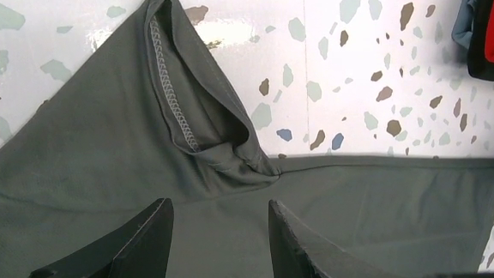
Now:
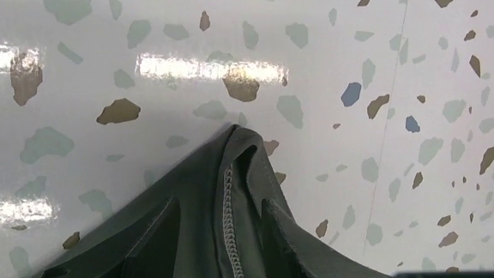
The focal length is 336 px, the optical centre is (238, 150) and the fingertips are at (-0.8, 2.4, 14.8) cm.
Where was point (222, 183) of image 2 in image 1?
[152, 45]
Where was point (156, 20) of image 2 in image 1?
out of view
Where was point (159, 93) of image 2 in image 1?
out of view
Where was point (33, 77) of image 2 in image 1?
out of view
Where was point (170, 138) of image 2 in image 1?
[109, 8]
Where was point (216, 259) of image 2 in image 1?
[162, 115]
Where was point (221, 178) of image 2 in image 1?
[150, 40]
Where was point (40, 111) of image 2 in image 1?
out of view
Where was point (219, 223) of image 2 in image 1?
[159, 83]
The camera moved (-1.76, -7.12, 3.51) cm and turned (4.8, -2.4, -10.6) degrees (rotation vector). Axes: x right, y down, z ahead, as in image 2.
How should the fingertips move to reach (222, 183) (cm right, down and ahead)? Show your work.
In image 1: (152, 45)
Lens distortion: small
Corrected for the turn = (152, 45) rotated by (-4.8, 2.4, 10.6) degrees = (186, 64)
Parallax in y = 64 - 183 = -119 px
Pixels from centre = 64 - 150 = -86 px
Depth = (focal length * move down - pixels from centre * move ahead) / parallax = (336 * (-7.12) - (-86) * 3.51) / (-119) = (-2392.32 - (-301.86)) / (-119) = -2090.46 / (-119) = 17.6 cm
Right of the camera = (x - centre x) * depth / focal length = (222 - 238) * 17.6 / 336 = -0.8 cm
Down from the camera = (y - centre y) * depth / focal length = (183 - 150) * 17.6 / 336 = 1.7 cm
Offset = (right, down, depth) - fingertips = (-0.8, 1.7, 17.6) - (-0.8, 2.4, 14.8) = (0.0, -0.7, 2.8) cm
Would closing now pinch that exact spot? no
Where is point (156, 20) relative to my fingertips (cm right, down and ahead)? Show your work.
In image 1: out of view, so can't triangulate
Depth by eye ~ 15.1 cm
Right of the camera = (x - centre x) * depth / focal length = (156 - 238) * 15.1 / 336 = -3.7 cm
Down from the camera = (y - centre y) * depth / focal length = (20 - 150) * 15.1 / 336 = -5.8 cm
Offset = (right, down, depth) - fingertips = (-3.7, -5.8, 15.1) - (-0.8, 2.4, 14.8) = (-2.9, -8.2, 0.3) cm
Would closing now pinch that exact spot? no
